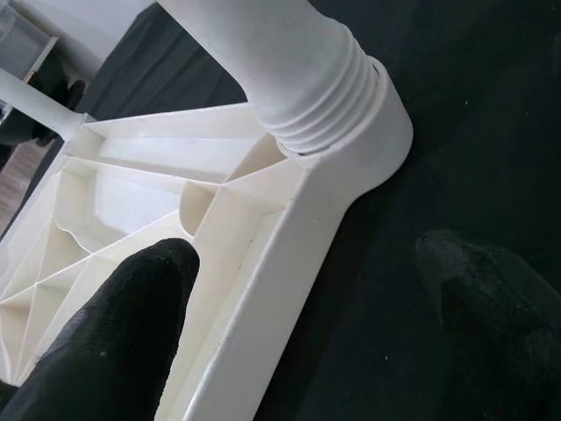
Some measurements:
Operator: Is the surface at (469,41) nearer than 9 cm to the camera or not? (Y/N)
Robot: N
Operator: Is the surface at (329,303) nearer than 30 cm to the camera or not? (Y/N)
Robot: Y
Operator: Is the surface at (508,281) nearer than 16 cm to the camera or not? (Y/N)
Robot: Y
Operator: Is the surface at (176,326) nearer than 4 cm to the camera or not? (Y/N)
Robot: N
